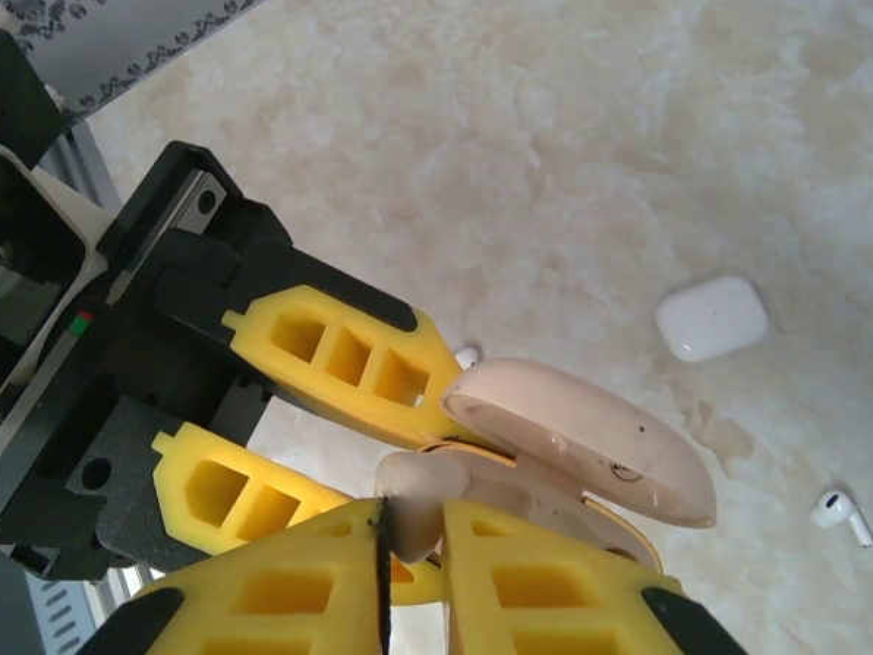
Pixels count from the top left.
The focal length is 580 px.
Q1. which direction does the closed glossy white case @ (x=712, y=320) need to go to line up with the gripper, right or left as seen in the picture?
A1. left

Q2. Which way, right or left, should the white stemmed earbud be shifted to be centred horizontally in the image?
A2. left

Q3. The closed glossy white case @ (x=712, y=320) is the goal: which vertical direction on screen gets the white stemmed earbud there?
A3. up

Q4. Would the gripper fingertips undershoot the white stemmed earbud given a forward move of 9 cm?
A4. yes

